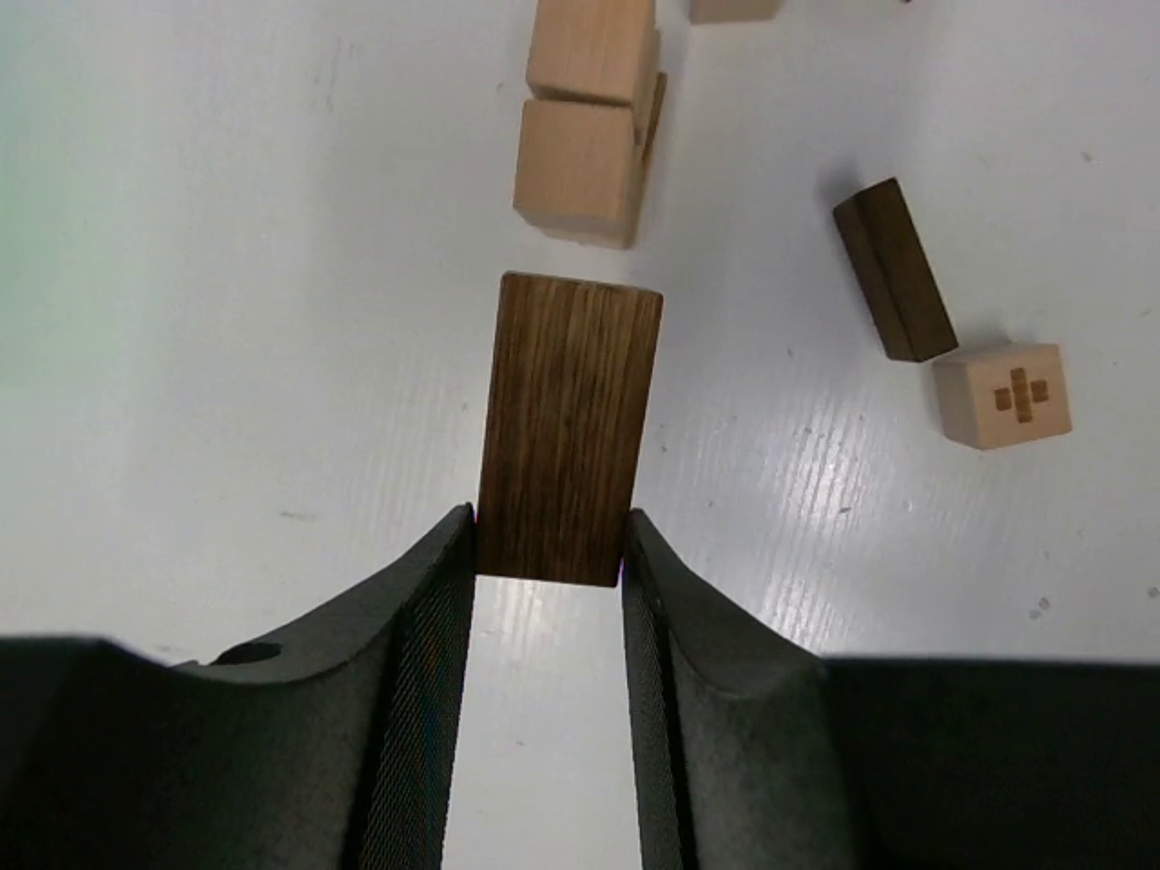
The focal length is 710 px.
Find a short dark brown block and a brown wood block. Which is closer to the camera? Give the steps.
Short dark brown block: pixel (573, 339), depth ≈ 13.0 cm
Brown wood block: pixel (1005, 394), depth ≈ 23.2 cm
Compare the depths: 13.0 < 23.2
Answer: short dark brown block
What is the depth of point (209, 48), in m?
0.271
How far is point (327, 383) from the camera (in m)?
0.285
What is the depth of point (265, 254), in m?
0.280
